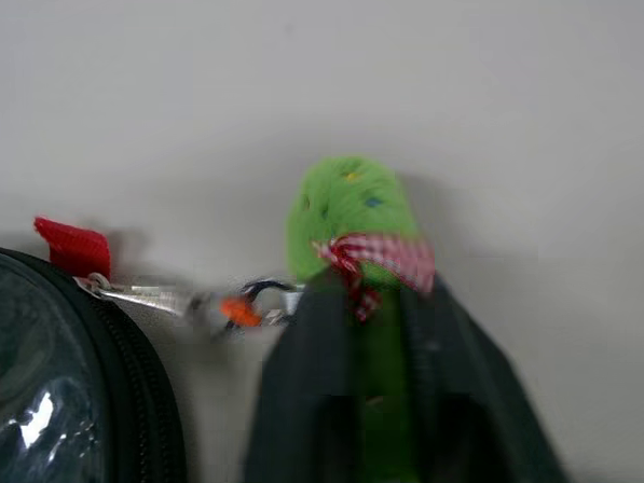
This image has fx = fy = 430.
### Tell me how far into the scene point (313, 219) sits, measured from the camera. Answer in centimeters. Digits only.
9.9

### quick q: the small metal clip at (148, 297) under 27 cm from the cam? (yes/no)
Yes.

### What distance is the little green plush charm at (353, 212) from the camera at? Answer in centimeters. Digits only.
9.5

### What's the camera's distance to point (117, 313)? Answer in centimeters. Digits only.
11.4

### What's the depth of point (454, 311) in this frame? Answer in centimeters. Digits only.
7.1

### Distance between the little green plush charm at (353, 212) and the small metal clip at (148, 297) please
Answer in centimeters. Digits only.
6.6

